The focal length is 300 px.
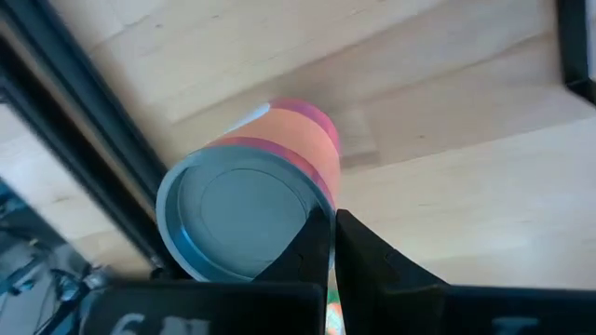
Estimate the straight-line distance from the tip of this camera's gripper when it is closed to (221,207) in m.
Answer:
0.04

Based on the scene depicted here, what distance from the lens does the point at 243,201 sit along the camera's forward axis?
11.1cm

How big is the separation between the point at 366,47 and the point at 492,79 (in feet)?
0.22

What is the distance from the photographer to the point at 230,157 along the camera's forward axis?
0.10 metres

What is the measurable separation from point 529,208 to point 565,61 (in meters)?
0.09

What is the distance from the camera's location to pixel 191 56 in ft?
0.61

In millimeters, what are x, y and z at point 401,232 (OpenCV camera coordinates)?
(77, 47, 229)

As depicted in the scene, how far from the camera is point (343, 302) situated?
8.8cm

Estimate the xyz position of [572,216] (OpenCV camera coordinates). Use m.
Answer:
(0.171, 0.029, 0.187)

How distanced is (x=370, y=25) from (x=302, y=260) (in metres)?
0.13

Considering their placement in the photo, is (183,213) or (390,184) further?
(390,184)

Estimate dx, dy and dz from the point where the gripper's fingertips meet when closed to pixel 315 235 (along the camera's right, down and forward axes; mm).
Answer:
(-6, -1, -28)

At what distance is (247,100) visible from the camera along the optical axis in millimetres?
196

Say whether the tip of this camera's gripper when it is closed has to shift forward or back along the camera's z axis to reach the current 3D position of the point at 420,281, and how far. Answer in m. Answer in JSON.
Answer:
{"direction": "back", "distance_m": 0.051}

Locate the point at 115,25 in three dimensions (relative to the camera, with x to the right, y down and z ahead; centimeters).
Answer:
(-11.6, -9.1, 18.7)

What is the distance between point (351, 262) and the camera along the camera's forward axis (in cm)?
7.7

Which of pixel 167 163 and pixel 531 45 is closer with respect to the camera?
pixel 531 45

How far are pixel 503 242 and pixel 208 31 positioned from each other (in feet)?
0.79

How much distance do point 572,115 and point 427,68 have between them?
78mm

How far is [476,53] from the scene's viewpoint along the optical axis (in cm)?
15.0

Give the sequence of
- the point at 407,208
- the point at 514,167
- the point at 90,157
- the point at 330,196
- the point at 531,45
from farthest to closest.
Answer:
the point at 90,157 → the point at 407,208 → the point at 514,167 → the point at 531,45 → the point at 330,196

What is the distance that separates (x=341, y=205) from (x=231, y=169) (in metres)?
0.14

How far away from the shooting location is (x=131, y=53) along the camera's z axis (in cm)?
19.6

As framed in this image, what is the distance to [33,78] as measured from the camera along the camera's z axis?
20.8cm

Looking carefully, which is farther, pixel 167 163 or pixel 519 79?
pixel 167 163

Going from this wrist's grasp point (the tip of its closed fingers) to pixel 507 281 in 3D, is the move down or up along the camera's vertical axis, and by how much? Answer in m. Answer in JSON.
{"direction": "down", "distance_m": 0.067}

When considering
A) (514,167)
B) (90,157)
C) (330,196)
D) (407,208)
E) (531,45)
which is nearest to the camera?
(330,196)
